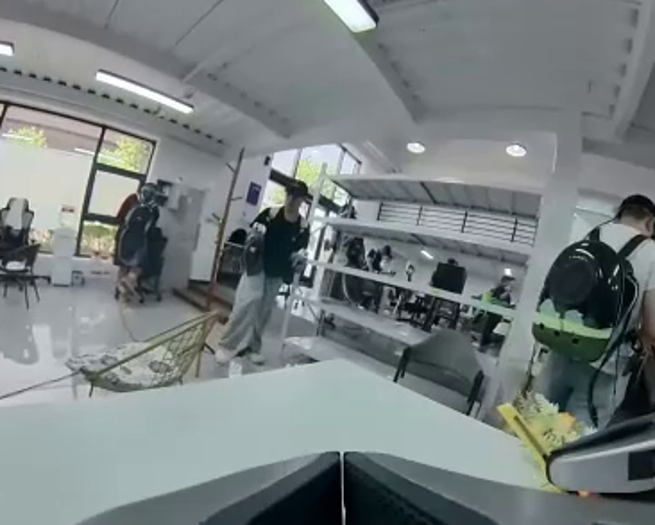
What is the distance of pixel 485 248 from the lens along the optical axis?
1.80 meters

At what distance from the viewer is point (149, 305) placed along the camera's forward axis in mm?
3364

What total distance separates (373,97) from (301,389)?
3.14 meters

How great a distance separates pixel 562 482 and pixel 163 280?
5.04 m

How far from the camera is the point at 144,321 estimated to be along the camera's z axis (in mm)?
2743

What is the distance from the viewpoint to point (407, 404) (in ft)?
1.52

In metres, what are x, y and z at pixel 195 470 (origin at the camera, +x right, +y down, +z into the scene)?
(-0.140, 0.203, 0.208)

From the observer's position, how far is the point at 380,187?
253.5 cm

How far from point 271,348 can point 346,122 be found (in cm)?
287.6

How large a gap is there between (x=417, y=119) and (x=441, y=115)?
0.25 meters

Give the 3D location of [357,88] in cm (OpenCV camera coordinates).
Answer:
(28.4, -183.9, 271.1)

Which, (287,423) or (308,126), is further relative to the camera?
(308,126)

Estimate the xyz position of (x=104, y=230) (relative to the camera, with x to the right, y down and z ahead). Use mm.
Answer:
(-3738, -710, 3971)

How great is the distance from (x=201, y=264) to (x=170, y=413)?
5.04 m

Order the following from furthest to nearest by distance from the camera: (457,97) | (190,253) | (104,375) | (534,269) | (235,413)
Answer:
(190,253)
(457,97)
(534,269)
(104,375)
(235,413)

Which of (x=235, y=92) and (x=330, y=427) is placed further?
(x=235, y=92)

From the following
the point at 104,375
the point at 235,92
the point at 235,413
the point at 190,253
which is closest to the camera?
the point at 235,413

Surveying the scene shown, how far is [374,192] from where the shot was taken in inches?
107.91

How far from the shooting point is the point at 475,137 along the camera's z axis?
2.43 metres

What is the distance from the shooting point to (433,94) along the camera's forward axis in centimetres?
243.1

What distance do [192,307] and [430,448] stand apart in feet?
13.22

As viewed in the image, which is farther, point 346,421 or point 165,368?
point 165,368

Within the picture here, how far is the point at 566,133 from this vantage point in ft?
5.86
